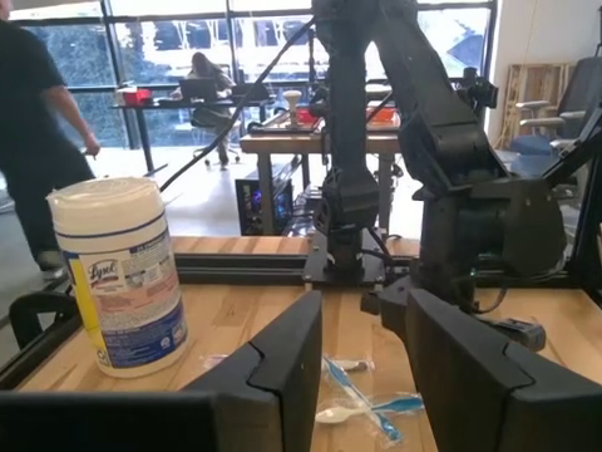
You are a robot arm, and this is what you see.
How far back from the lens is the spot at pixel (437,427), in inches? It's roughly 3 inches from the lens.
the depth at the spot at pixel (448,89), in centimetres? 39 centimetres or so.
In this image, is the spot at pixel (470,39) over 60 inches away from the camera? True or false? True
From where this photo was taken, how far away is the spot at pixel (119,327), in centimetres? The spot at pixel (119,327) sits about 45 centimetres away.
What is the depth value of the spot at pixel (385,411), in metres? Estimated at 0.40 metres.
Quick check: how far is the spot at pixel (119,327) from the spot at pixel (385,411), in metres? It comes to 0.29 metres.
